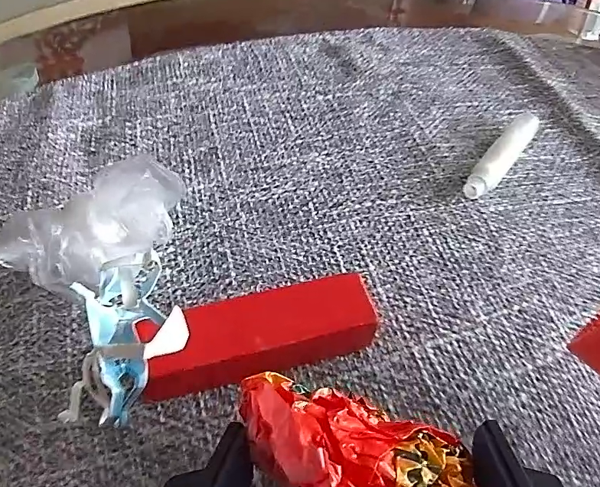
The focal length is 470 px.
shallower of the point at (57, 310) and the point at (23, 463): point at (23, 463)
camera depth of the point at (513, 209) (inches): 8.1
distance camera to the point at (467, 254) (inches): 7.3
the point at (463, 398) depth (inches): 5.8
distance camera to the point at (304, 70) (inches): 10.4
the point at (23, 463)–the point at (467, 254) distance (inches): 7.4
